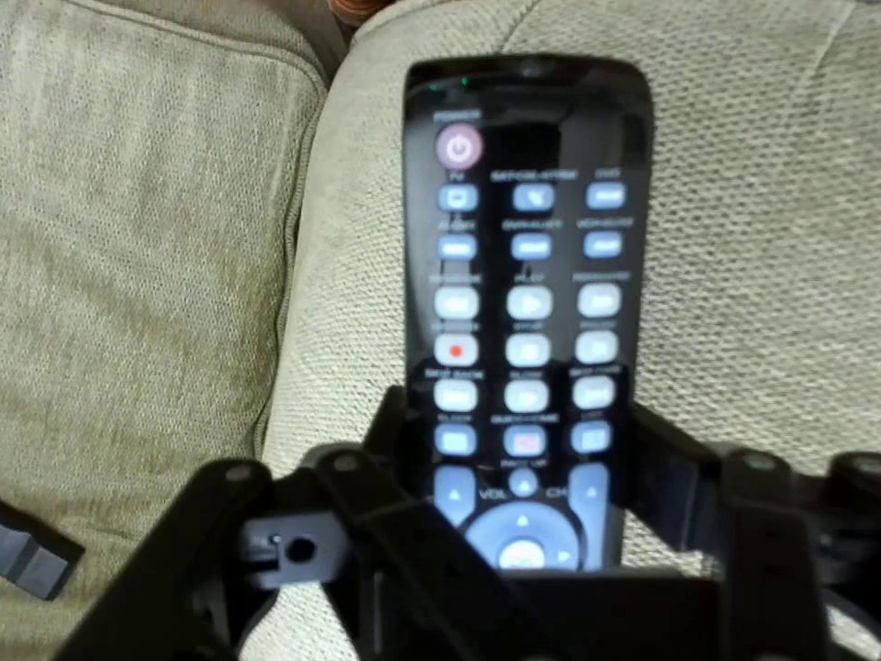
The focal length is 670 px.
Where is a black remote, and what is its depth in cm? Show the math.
Position in the image: (529, 125)
Edge pixels: (406, 313), (638, 313)
Span in pixels = 638 - 406 = 232 px
Real span ~ 4.8 cm
Distance from the camera = focal length * real span / span in pixels = 670 * 4.8 / 232 = 13.9 cm
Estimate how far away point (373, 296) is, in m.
0.276
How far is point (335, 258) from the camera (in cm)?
31.0
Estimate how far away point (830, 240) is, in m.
0.203
